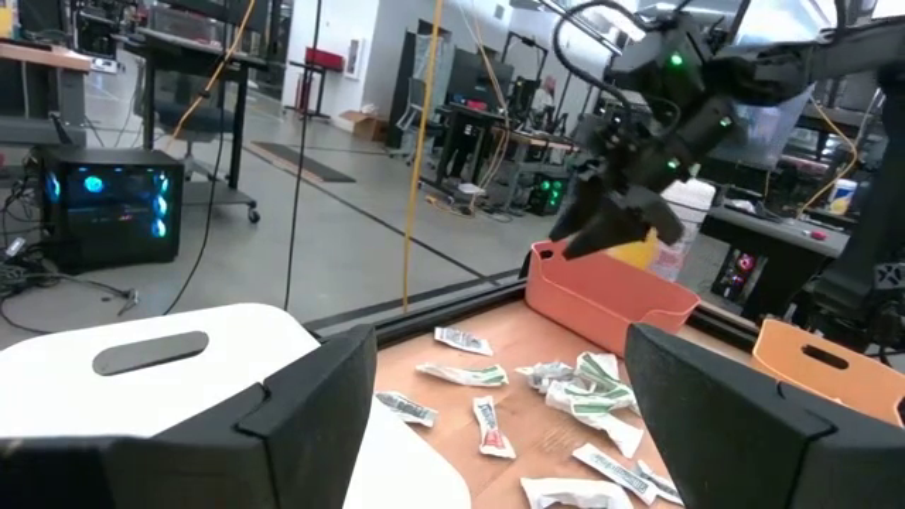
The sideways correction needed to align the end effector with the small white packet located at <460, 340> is 0.7 centimetres to the left.
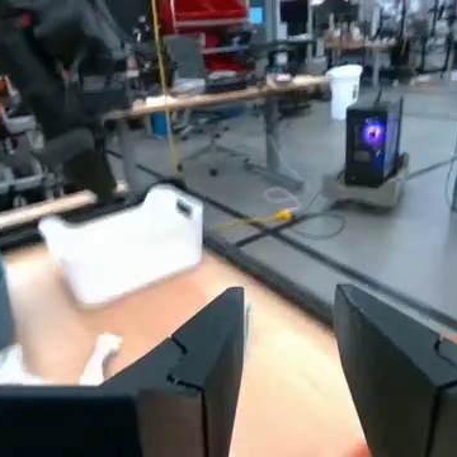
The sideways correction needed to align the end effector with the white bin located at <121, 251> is 16.8 centimetres to the left.
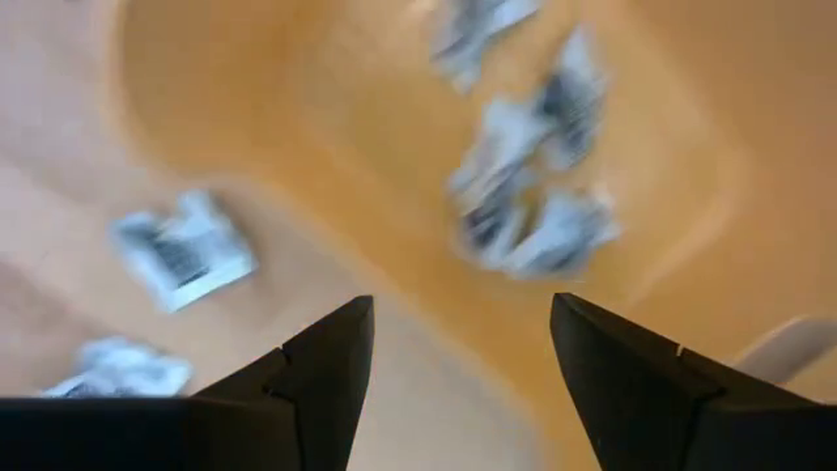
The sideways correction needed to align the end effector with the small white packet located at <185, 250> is 11.4 centimetres to the left.
